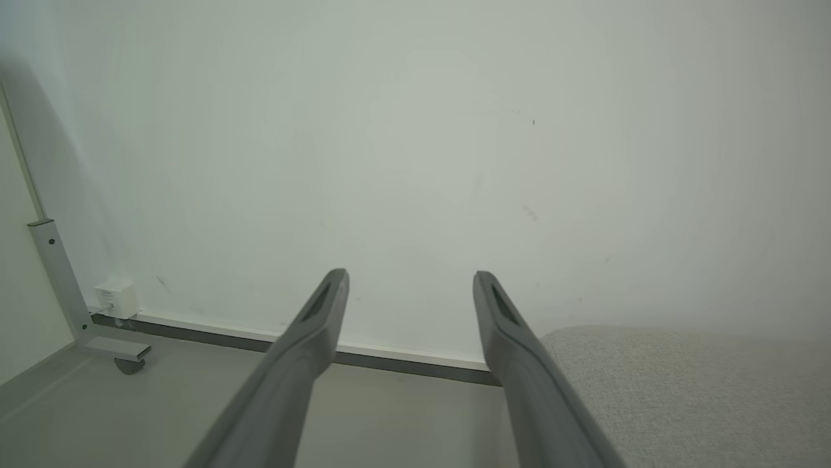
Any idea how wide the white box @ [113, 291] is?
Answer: 9.6 cm.
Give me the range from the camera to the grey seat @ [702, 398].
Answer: 29.1 cm.
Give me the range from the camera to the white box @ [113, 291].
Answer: 81.1 cm.
